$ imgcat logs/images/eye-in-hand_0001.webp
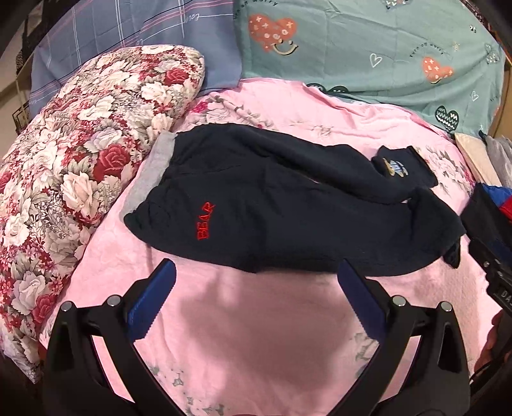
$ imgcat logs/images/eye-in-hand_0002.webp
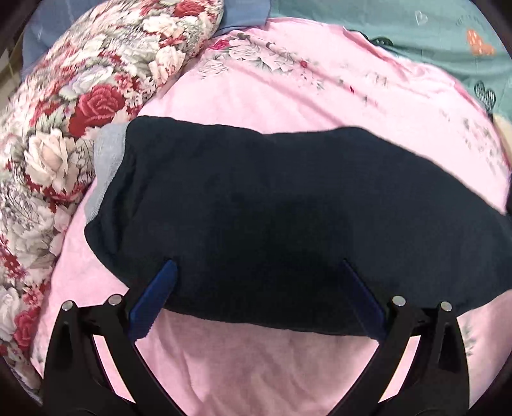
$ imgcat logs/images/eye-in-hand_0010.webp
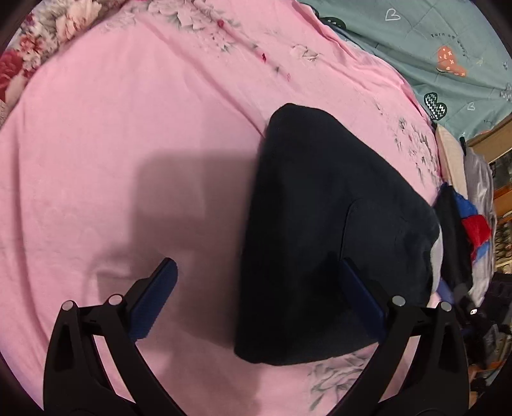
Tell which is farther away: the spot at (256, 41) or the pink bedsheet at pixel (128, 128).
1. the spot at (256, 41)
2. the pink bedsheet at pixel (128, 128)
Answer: 1. the spot at (256, 41)
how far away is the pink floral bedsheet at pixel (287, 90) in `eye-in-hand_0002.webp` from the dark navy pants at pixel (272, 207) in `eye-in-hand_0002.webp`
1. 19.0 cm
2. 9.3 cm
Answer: 1. 19.0 cm
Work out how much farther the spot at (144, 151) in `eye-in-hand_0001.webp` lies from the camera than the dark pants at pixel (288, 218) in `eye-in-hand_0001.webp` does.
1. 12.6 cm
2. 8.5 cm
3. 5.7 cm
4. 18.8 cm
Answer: 2. 8.5 cm
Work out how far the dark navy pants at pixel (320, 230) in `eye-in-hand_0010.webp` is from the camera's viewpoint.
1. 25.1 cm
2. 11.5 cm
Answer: 2. 11.5 cm
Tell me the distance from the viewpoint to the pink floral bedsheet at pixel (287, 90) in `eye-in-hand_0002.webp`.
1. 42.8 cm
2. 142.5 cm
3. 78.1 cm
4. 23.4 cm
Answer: 4. 23.4 cm
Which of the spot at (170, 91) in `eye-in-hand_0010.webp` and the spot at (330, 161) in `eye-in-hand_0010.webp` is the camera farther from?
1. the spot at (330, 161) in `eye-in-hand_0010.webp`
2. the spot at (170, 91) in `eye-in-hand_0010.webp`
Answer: 2. the spot at (170, 91) in `eye-in-hand_0010.webp`
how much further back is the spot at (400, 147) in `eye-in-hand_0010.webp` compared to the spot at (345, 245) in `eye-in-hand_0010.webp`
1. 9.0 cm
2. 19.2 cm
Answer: 2. 19.2 cm
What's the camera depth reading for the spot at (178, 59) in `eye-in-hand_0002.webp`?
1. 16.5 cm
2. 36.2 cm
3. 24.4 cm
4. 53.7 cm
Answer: 3. 24.4 cm
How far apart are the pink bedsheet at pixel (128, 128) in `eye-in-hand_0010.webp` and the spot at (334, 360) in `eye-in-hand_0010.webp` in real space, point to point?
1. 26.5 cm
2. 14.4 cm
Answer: 1. 26.5 cm
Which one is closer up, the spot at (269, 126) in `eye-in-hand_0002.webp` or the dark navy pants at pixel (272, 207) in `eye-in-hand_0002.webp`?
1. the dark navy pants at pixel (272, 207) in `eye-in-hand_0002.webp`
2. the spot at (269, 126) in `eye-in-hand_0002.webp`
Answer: 1. the dark navy pants at pixel (272, 207) in `eye-in-hand_0002.webp`
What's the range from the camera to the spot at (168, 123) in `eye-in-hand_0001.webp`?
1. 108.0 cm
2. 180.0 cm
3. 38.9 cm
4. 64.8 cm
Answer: 3. 38.9 cm
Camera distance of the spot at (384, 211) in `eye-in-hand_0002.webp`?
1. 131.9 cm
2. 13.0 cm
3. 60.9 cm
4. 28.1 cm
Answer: 2. 13.0 cm
